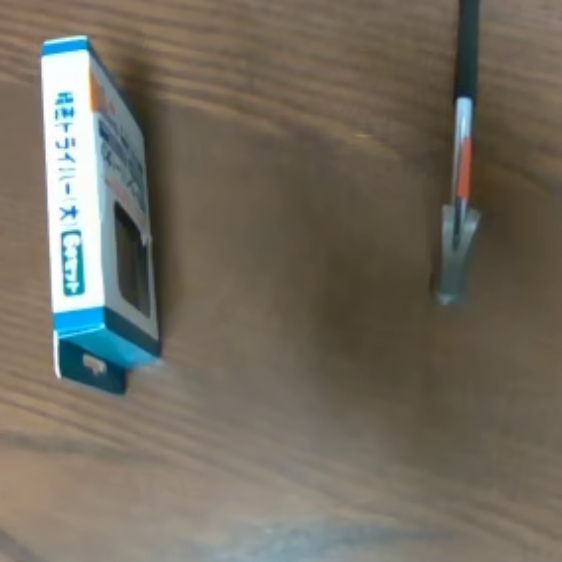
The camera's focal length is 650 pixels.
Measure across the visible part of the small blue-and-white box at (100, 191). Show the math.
Physical size ~ 15.5 cm
Edges: (93, 47), (110, 393)
Size in the image = sqrt((110 - 93)**2 + (393 - 47)**2) = 346 px
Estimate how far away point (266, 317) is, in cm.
32.7
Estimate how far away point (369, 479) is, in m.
0.310
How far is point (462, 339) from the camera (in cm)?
32.2
